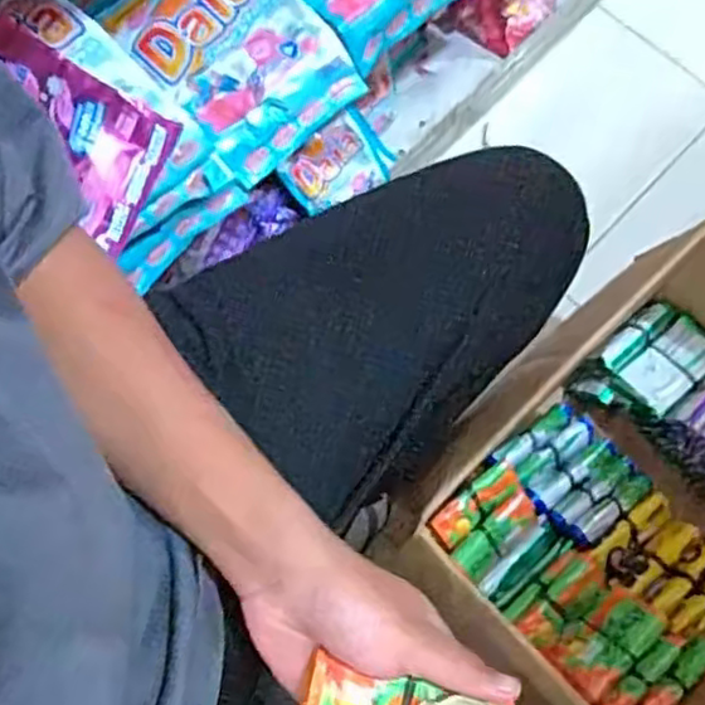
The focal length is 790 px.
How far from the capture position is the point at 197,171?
64.4cm

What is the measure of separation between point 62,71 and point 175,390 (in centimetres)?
31.6

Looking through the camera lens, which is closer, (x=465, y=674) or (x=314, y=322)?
(x=465, y=674)

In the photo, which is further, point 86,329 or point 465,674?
point 86,329

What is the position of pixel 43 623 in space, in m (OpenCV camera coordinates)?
(-0.122, 0.107, 0.320)

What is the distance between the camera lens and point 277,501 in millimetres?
386

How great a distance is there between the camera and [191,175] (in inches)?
25.30

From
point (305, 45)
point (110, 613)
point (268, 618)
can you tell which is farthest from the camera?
point (305, 45)

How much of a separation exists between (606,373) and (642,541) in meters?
0.166

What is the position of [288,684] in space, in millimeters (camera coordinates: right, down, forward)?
(-30, 160, 388)

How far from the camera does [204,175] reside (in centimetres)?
64.7

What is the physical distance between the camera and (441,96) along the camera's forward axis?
3.411ft

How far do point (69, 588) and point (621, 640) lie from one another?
20.44 inches

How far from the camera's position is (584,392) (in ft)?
2.672

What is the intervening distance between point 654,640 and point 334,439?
1.088ft

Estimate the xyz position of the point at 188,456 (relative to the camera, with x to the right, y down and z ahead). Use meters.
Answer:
(-0.080, 0.051, 0.391)

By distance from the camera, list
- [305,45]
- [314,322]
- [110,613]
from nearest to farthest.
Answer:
[110,613] → [314,322] → [305,45]

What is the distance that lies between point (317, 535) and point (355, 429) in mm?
226

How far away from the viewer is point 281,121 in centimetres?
67.0

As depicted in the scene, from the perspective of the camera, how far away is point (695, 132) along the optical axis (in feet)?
3.808

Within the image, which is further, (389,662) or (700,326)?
(700,326)

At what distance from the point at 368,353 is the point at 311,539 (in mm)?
245

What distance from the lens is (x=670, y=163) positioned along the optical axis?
3.851 ft
